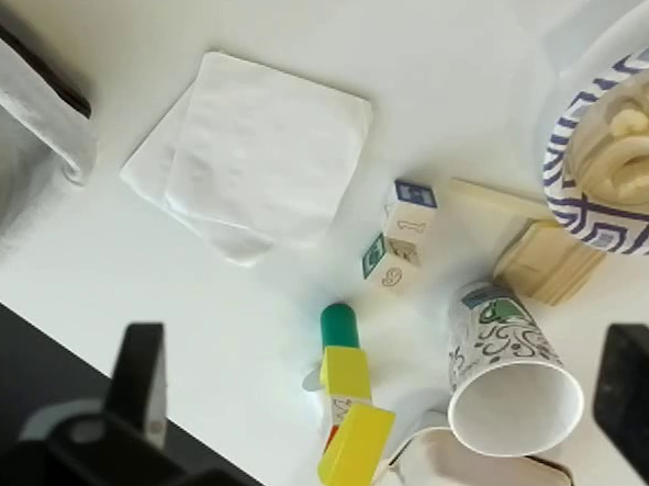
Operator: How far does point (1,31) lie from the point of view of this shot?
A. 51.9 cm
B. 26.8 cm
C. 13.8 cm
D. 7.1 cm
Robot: A. 51.9 cm
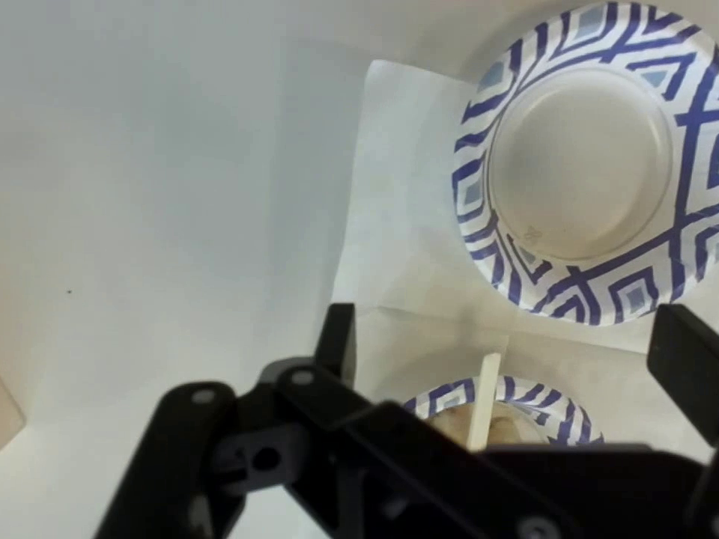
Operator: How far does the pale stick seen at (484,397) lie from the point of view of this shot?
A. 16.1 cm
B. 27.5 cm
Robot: B. 27.5 cm
